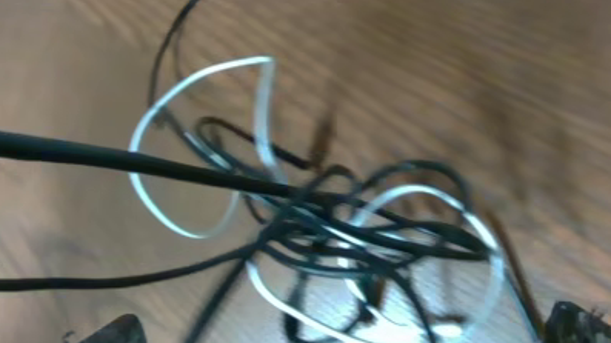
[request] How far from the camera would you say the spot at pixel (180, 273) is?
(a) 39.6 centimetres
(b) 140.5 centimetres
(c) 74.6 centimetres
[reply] (a)
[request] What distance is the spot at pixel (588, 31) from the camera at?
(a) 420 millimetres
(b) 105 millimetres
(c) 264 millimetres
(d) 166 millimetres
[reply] (c)
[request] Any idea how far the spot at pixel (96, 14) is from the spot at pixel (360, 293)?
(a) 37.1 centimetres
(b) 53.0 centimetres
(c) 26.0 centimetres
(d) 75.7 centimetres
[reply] (a)
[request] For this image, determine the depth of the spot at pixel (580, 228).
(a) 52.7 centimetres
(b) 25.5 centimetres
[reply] (b)
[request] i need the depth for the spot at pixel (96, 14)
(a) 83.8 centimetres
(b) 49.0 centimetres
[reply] (b)
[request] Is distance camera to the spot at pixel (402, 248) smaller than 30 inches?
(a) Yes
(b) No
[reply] (a)
